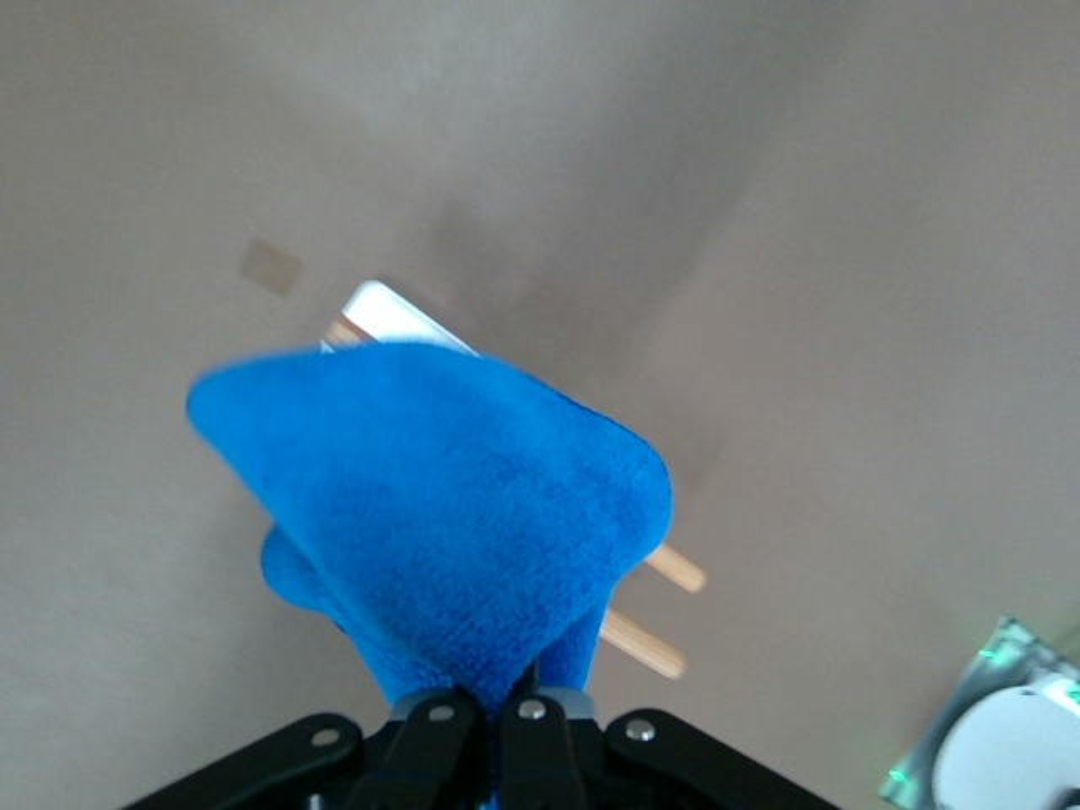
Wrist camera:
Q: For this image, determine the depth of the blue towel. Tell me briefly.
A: Looks like 143 millimeters.
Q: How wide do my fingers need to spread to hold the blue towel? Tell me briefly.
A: Maybe 72 millimeters.
